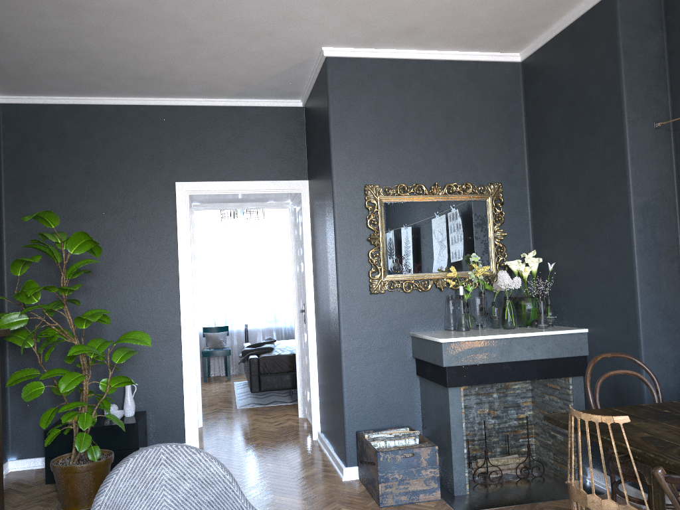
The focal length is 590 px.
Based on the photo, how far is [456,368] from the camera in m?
3.62

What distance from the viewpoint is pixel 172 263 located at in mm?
4986

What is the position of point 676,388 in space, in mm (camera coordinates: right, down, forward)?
(1899, 702, 3325)

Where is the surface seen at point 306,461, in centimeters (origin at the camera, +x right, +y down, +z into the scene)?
(-26, 151, 451)

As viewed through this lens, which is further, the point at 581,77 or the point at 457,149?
the point at 457,149

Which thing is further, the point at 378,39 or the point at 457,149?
the point at 457,149

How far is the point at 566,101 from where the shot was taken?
3897mm

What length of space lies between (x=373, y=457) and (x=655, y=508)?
5.31 ft

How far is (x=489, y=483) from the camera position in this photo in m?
3.80

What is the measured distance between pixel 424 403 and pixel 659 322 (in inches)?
61.9

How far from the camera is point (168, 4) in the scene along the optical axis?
3.41 metres

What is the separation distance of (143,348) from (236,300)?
4.61 metres

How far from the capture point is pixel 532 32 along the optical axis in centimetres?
406

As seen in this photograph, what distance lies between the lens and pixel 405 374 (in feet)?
13.6

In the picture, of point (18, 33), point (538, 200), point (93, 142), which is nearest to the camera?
point (18, 33)

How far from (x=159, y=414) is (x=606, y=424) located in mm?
3691

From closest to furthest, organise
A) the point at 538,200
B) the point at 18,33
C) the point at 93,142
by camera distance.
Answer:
the point at 18,33
the point at 538,200
the point at 93,142

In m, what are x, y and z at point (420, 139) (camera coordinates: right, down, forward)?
(0.58, -0.91, 4.26)

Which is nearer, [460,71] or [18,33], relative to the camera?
[18,33]

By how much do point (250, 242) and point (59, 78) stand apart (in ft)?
17.4

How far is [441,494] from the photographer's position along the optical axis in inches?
144

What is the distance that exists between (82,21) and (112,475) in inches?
113

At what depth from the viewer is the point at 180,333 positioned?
4.97m
